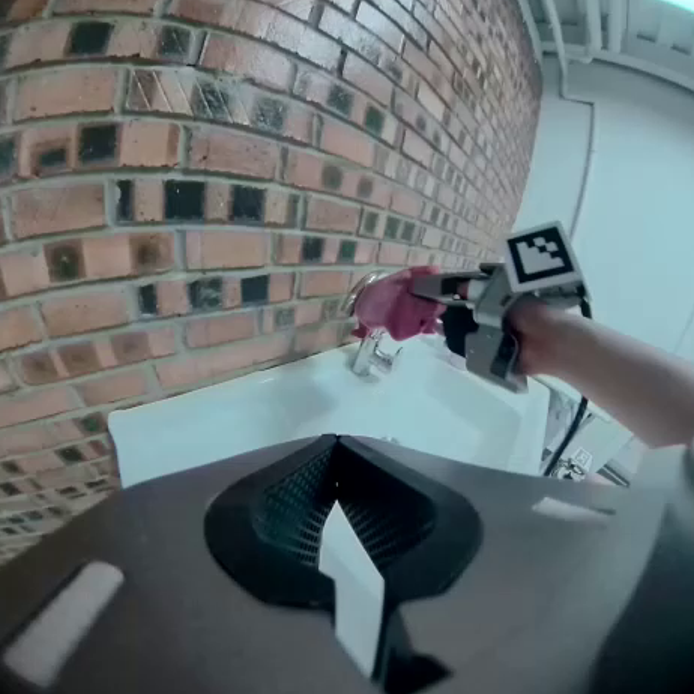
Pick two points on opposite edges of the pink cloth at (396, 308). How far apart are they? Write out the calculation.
Actual size ≈ 8.6 cm
Edges: (389, 276), (403, 338)
Apparent size = √((403 − 389)² + (338 − 276)²) = 64 px
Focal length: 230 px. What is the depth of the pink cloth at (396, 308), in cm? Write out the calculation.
Depth = focal length × actual size / apparent size = 230 × 8.6 / 64 = 30.9 cm
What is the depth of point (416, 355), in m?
0.649
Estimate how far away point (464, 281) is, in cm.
21.6
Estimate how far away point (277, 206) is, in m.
0.280
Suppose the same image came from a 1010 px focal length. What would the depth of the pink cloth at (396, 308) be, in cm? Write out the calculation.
Depth = focal length × actual size / apparent size = 1010 × 8.6 / 64 = 135.7 cm
